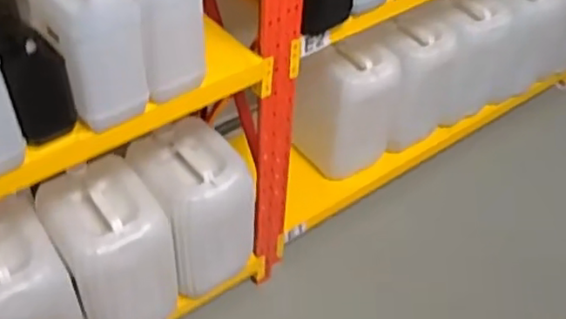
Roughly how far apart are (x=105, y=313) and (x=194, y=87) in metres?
0.56

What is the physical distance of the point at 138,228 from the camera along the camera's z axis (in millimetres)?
1319

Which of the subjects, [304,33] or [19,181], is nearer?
[19,181]

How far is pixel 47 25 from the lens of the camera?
3.374 feet

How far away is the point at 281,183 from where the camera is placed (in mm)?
1618

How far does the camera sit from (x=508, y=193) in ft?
7.37

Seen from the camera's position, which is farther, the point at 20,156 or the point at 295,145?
the point at 295,145

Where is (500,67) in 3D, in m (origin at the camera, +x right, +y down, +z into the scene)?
(0.695, -0.295, 2.085)

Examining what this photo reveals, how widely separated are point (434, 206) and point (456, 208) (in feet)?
0.30

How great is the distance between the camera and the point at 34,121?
104.2 cm

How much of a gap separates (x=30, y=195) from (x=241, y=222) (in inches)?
19.25

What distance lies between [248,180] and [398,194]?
0.85 m

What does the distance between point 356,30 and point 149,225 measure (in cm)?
62.2

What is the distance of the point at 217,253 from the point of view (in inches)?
61.32

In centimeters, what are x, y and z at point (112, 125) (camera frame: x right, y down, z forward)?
(-30.4, -6.1, 112.6)

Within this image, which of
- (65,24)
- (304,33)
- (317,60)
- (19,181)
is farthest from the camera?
(317,60)

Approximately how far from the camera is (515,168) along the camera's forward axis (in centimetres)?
229.7

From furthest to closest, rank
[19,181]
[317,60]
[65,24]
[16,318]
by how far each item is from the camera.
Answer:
[317,60]
[16,318]
[19,181]
[65,24]

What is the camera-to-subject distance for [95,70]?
1030 mm

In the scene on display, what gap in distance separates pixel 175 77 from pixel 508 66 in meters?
1.33

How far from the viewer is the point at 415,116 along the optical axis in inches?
77.51

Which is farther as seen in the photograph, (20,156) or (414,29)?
(414,29)

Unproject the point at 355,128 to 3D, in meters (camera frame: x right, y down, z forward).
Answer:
(0.207, -0.089, 1.843)
